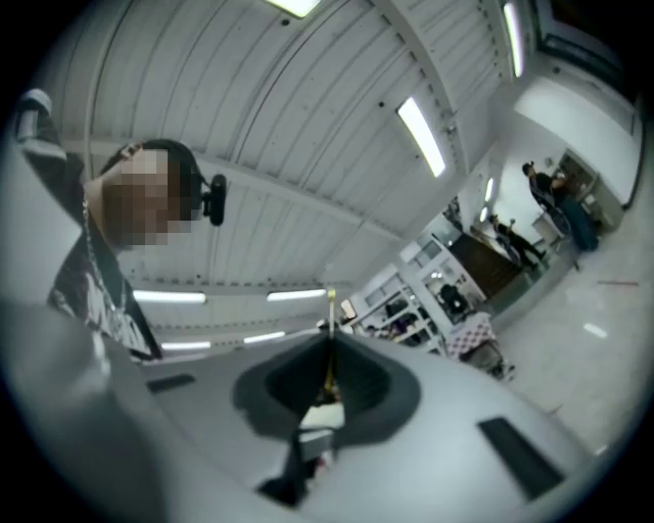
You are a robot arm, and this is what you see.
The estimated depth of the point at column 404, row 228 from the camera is 11 feet.
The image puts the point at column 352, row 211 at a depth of 7 feet.
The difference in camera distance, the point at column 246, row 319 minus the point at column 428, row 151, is 7 feet.
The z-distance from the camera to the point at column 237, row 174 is 4 feet.
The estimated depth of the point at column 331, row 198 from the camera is 6 feet.
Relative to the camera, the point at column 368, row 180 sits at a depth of 6 feet.
